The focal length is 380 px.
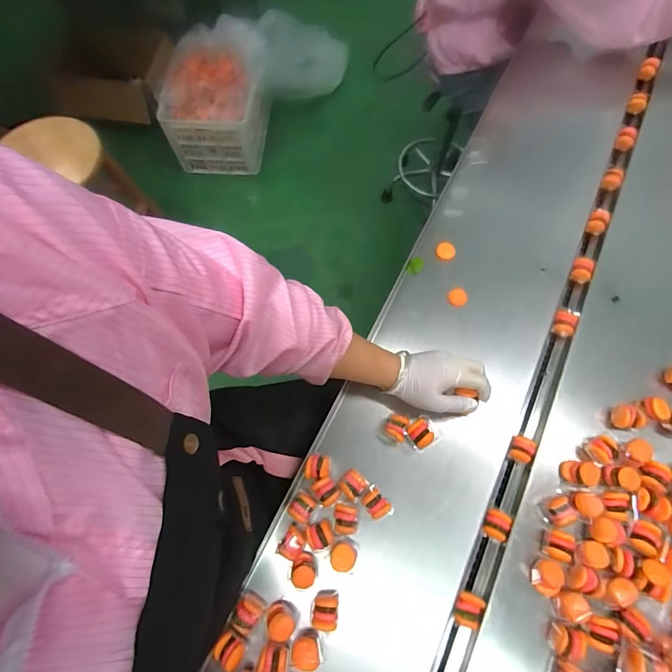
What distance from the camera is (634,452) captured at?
490 mm

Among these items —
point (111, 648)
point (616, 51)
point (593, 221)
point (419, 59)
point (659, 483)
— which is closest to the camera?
point (111, 648)

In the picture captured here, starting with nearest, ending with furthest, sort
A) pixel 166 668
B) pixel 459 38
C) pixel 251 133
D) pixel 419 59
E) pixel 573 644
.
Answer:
pixel 166 668 < pixel 573 644 < pixel 459 38 < pixel 419 59 < pixel 251 133

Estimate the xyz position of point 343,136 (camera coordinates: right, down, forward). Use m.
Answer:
(0.032, -0.865, 1.651)

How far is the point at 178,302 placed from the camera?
296 millimetres

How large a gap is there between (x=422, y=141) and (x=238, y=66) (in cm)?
75.5

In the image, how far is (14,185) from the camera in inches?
8.02

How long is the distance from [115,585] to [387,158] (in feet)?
5.740

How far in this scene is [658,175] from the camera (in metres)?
0.989

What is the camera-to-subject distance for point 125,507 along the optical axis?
0.232 metres

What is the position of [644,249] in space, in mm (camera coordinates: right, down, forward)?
(850, -240, 1066)

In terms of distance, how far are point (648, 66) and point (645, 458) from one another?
2.412 feet

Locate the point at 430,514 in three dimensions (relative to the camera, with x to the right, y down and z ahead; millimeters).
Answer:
(269, 509, 1091)

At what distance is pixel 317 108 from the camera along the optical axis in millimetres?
1620

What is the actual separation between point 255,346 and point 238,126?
1290 mm

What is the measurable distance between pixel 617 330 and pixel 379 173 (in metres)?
1.085

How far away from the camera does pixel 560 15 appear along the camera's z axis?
73.2 cm

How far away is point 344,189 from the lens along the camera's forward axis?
1.657 m

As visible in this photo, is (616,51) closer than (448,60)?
Yes

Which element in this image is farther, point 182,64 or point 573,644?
point 182,64

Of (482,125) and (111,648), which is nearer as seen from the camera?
(111,648)

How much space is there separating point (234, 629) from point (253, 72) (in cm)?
171.6

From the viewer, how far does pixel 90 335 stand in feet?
0.719
